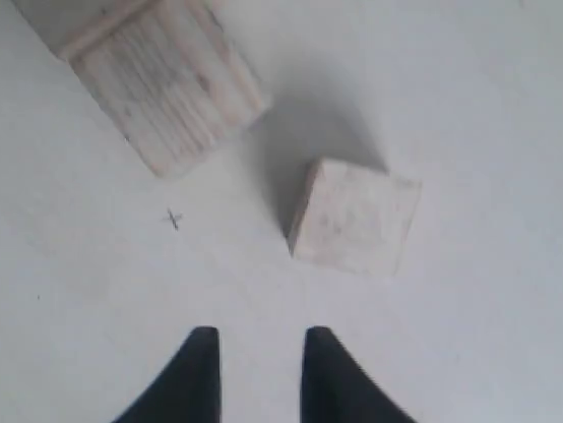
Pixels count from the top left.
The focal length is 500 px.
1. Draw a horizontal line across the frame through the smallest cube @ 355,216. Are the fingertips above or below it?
below
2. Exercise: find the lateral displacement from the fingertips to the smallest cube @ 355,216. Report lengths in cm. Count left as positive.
-3
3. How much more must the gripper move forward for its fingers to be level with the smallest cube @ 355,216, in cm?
7
